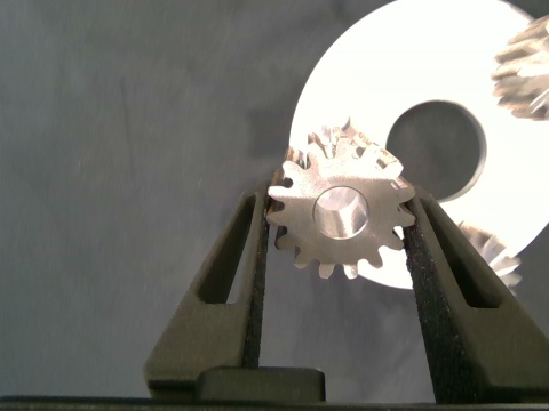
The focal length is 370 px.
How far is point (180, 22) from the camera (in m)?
0.167
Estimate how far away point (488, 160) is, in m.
0.177
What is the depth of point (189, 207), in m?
0.185
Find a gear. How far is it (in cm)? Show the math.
Location: (342, 192)
Opposite edges: (314, 260), (372, 144)
Size in the image = √((372 - 314)² + (260 - 144)²) = 130 px
Real size ≈ 3.7 cm
Depth = focal length · real size / size in the image = 370 · 3.7 / 130 = 10.5 cm
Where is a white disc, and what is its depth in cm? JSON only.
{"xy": [411, 58], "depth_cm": 16.5}
